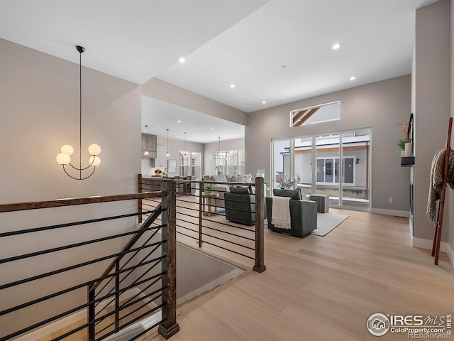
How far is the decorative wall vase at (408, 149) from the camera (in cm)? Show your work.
Edge pixels: (408, 142), (408, 156)
Physical size ≈ 25.2 cm
Size in the image = 156 - 142 = 14 px
Focal length ≈ 210 px
Depth = focal length · physical size / size in the image = 210 · 25.2 / 14 = 378.0 cm
